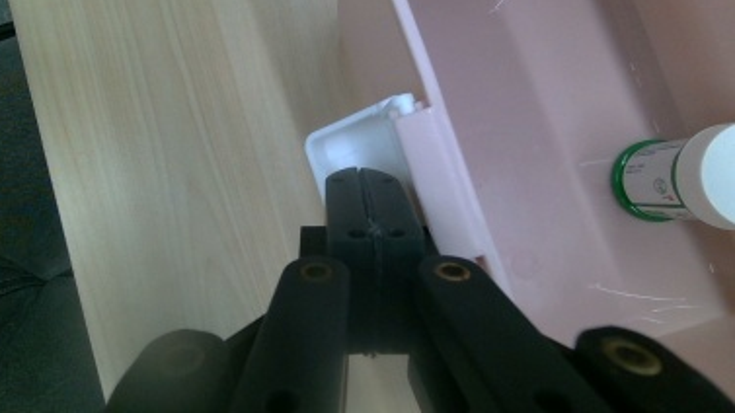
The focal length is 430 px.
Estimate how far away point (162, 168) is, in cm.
22.0
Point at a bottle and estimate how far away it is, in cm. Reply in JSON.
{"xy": [673, 176], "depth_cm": 16.5}
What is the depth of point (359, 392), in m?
0.21
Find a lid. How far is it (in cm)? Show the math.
Position in the image: (704, 170)
Edge pixels: (704, 129), (704, 221)
Apparent span = 221 - 129 = 92 px
Actual span ≈ 3.4 cm
Distance from the camera = focal length × actual span / apparent span = 430 × 3.4 / 92 = 15.9 cm
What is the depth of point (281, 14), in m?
0.22
